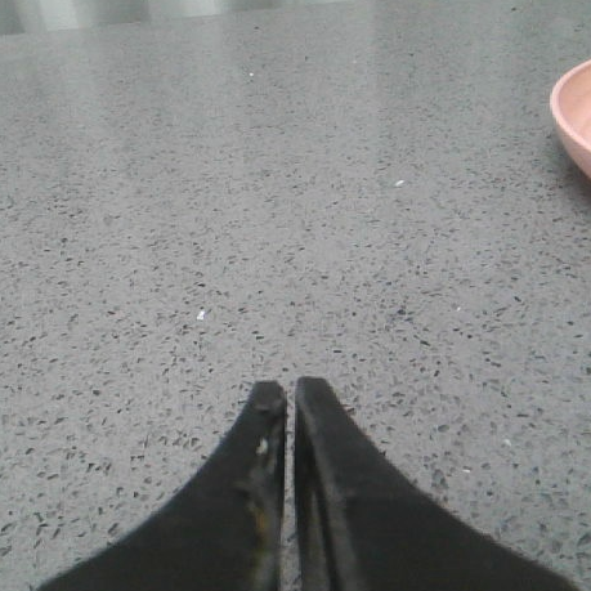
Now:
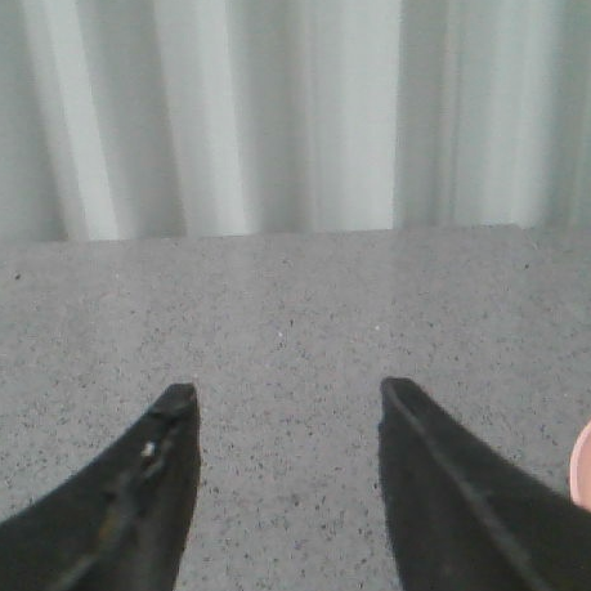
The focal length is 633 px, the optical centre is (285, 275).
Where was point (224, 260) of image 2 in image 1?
[191, 32]
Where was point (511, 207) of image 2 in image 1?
out of view
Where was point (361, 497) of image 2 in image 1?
[330, 169]
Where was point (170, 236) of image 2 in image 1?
[134, 22]
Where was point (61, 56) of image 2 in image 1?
out of view
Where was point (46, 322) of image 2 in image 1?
[1, 85]
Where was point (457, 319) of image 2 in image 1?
[438, 50]
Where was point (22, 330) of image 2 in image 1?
out of view
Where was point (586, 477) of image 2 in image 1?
[566, 115]
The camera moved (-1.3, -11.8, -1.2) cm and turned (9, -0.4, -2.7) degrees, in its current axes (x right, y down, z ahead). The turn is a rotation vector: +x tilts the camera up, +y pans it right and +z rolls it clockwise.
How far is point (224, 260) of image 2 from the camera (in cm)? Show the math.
In image 1: (191, 32)
Lens distortion: small
Without the rotation = (191, 32) rotated by (-9, 0.4, 2.7) degrees = (208, 137)
Parallax in y = 137 - 260 = -123 px
Pixels from centre = 137 - 275 = -138 px
Depth = (focal length * move down - pixels from centre * move ahead) / parallax = (633 * (-11.8) - (-138) * (-1.2)) / (-123) = (-7469.4 - 165.6) / (-123) = -7635 / (-123) = 62.1 cm
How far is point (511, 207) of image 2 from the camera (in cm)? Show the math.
In image 1: out of view, so can't triangulate
Estimated depth ≈ 66.5 cm
